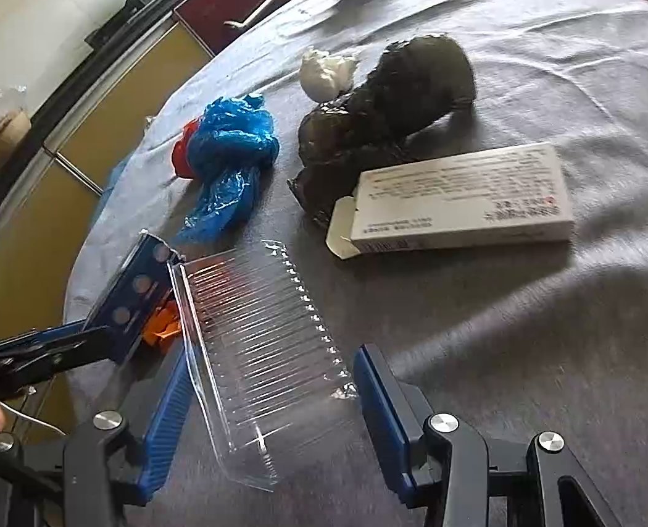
The 3D distance between pixel 416,249 and pixel 107,102 comes to 69.3 cm.
The distance between the camera and pixel 584,126 comes out to 16.1 cm.
Seen from the camera, pixel 139,457 lies at a depth of 6.8 cm.
The distance between the lens and pixel 416,249 is 17.1 cm.
From the lens, pixel 457,101 is about 19.9 cm away.
